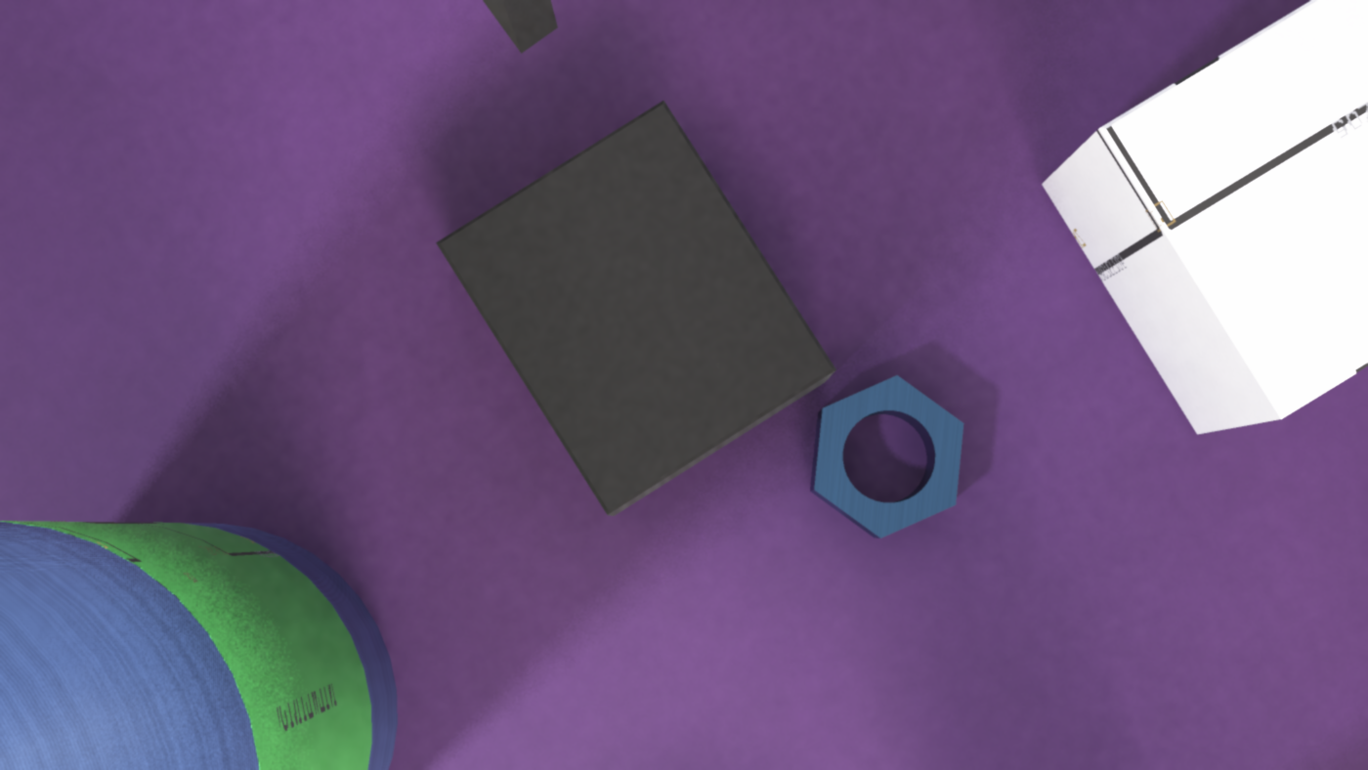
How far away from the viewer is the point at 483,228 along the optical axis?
1.464ft

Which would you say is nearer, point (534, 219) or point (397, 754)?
point (534, 219)

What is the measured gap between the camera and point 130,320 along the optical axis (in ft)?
1.60

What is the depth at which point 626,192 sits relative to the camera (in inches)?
17.59

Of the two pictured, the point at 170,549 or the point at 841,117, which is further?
the point at 841,117

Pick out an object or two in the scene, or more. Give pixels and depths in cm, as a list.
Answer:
- nut (934, 438): 46.7 cm

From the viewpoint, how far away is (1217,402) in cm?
45.2

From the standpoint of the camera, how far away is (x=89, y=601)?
0.28m

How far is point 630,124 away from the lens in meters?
0.45

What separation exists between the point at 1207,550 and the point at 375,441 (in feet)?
0.64

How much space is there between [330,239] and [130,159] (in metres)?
0.05

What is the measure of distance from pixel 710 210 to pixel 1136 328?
0.11 metres

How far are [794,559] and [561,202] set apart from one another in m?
0.10

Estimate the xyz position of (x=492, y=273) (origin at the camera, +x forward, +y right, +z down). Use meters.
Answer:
(0.446, -0.041, -0.024)

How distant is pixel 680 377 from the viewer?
1.456ft

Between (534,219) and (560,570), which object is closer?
(534,219)

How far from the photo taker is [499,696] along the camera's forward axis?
1.576 feet

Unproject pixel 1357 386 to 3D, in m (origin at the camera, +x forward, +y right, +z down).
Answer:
(0.485, 0.158, 0.000)
